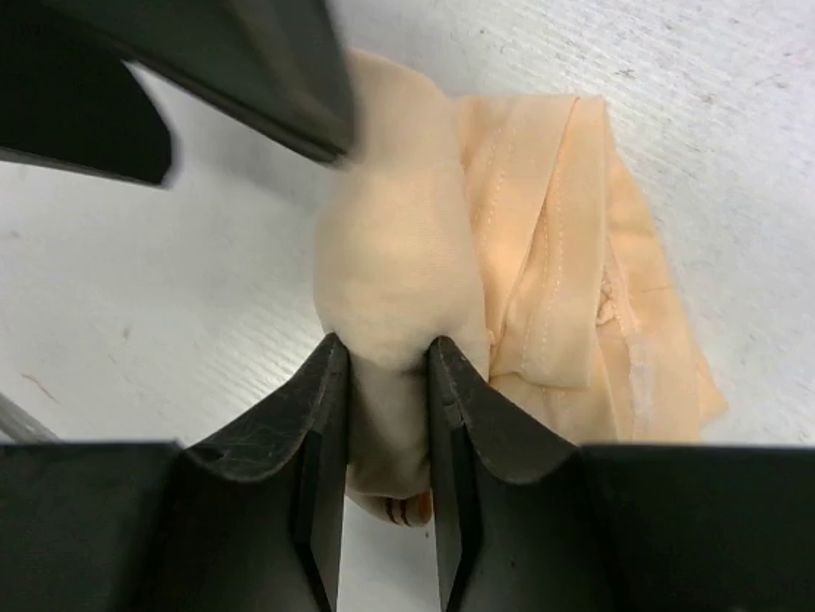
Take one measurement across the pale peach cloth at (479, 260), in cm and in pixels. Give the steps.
Actual size ≈ 9.5 cm
Edge pixels: (318, 310), (647, 209)
Size in pixels = √((647 - 318)² + (310 - 209)²) = 344 px
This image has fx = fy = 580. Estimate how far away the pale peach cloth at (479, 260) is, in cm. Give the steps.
Distance = focal length · actual size / size in pixels = 580 · 9.5 / 344 = 16.0 cm
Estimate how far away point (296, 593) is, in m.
0.070
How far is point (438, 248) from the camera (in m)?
0.134
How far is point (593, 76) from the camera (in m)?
0.173
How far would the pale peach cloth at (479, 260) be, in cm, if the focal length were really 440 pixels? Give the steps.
Distance = focal length · actual size / size in pixels = 440 · 9.5 / 344 = 12.2 cm
